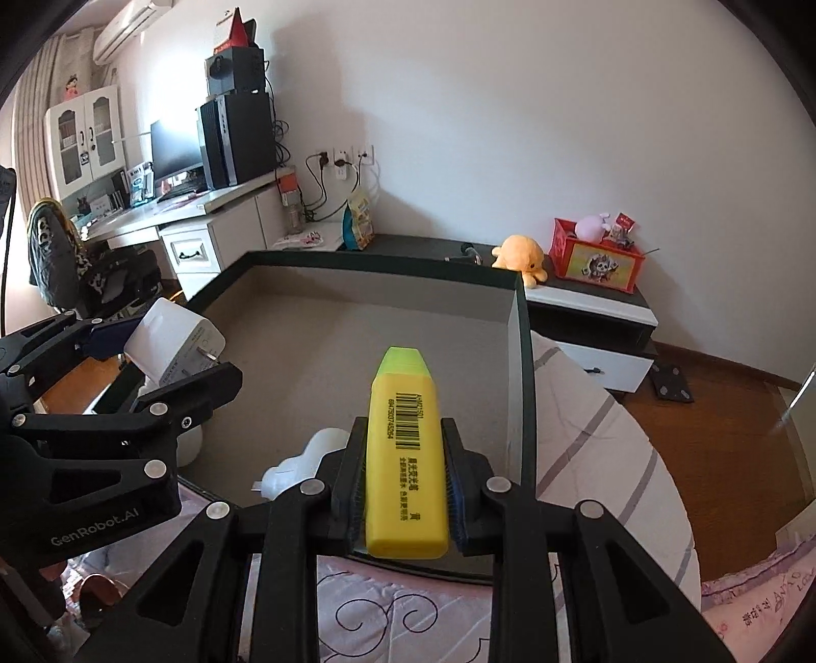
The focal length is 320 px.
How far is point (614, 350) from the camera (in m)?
0.885
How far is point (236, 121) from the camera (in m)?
0.783
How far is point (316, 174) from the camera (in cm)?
114.1
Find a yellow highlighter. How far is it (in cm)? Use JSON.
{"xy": [406, 493], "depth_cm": 8.0}
